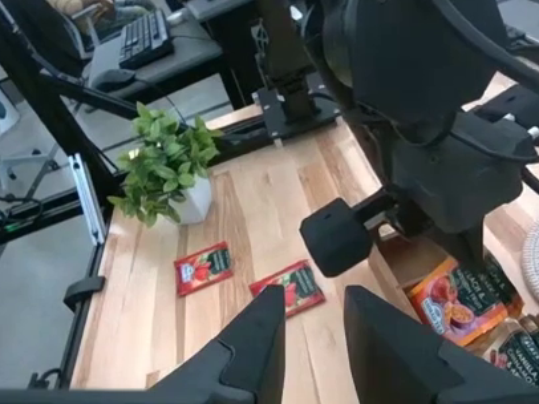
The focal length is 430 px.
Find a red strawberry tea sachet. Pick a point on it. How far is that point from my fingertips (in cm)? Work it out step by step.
Where the fingertips would meet: pixel (316, 299), depth: about 10.9 cm
Red strawberry tea sachet: pixel (202, 269), depth: about 55.6 cm
Forward = object depth - fingertip depth = 55.6 - 10.9 = 44.7 cm
Right of the fingertips: about -10.2 cm
Down from the fingertips: about 3.7 cm
Distance = sqrt(forward^2 + right^2 + down^2) = sqrt(44.7^2 + (-10.2)^2 + 3.7^2) = 46.0 cm
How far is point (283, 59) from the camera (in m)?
0.635
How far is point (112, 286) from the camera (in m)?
0.592
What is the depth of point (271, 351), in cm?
7.2
